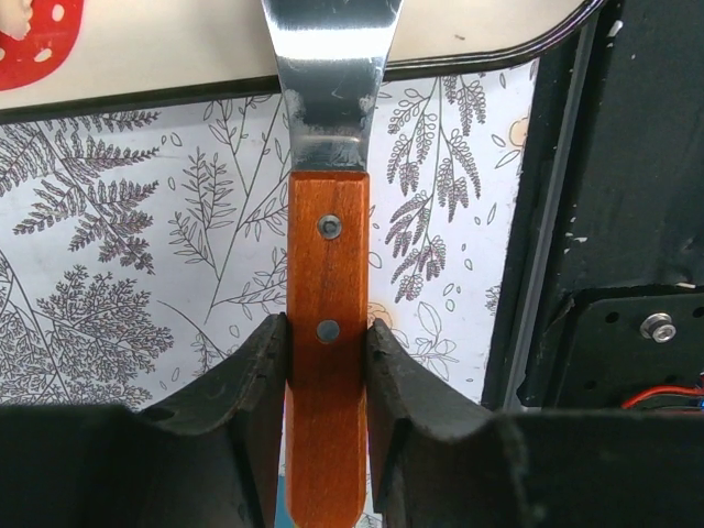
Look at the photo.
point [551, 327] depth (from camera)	22.5 cm.
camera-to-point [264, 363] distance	10.2 cm.
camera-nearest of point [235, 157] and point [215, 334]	Point [235, 157].
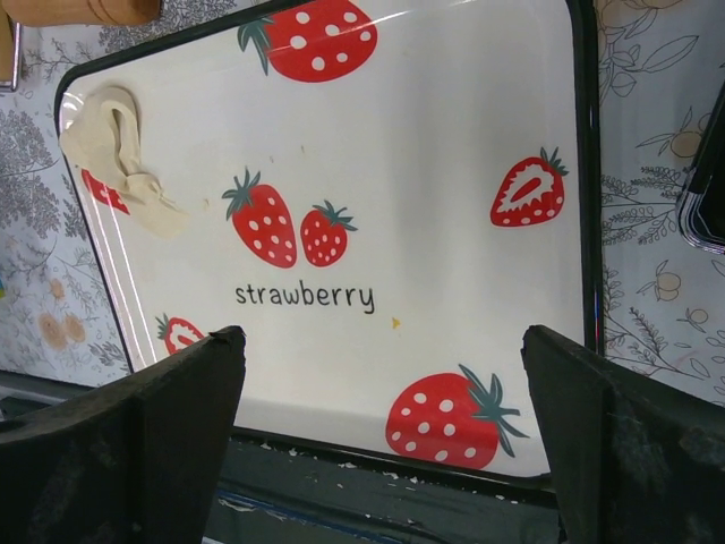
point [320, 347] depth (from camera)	32.0 cm.
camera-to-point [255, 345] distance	34.8 cm.
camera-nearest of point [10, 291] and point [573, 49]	Point [573, 49].
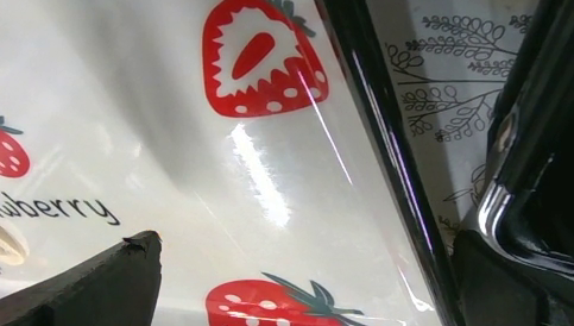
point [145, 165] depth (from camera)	16.6 cm.
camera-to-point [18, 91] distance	15.5 cm.
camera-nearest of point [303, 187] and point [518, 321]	Point [518, 321].
